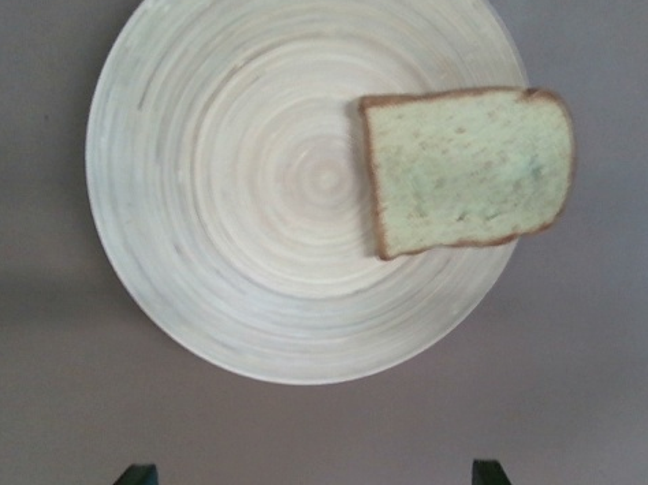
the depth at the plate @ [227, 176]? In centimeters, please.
36 cm

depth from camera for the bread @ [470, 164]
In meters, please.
0.37 m

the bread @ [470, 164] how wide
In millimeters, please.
141 mm

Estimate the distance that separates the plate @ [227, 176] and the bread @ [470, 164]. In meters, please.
0.17 m

